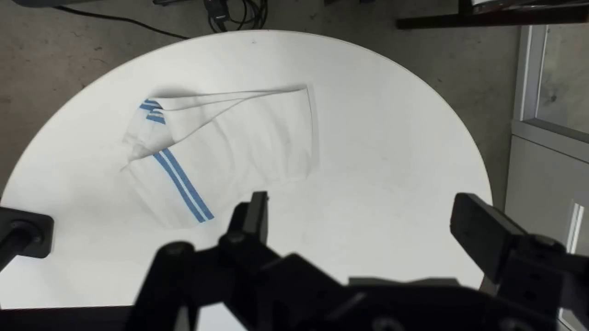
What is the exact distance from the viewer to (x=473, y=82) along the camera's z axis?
140.2cm

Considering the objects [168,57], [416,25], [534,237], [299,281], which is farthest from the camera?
[416,25]

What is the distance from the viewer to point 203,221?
1.803ft

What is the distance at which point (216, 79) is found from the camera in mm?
488

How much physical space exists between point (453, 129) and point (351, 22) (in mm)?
861

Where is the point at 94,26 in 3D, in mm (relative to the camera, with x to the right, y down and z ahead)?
(-686, -479, 1157)

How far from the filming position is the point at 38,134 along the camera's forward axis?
0.490m

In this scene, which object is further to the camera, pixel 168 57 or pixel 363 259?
pixel 363 259

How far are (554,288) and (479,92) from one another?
1.550 meters

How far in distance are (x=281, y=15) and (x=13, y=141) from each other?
3.573 ft

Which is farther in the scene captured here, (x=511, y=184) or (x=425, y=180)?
(x=511, y=184)

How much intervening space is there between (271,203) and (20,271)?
1.395 feet

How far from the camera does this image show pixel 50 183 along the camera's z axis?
0.514 meters

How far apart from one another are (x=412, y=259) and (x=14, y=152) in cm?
143.7

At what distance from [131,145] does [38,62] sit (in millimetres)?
973

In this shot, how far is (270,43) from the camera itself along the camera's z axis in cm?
47.0

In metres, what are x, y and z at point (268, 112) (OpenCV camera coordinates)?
(-0.038, -0.079, 0.495)

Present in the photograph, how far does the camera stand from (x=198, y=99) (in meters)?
0.497

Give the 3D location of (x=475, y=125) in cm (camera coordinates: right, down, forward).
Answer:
(78.7, -17.8, 147.3)

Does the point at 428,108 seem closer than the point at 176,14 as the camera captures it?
Yes

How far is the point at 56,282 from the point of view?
57.1cm

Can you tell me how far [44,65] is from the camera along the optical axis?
1.175 metres

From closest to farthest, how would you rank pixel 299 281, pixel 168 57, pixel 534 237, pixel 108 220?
pixel 299 281 → pixel 534 237 → pixel 168 57 → pixel 108 220
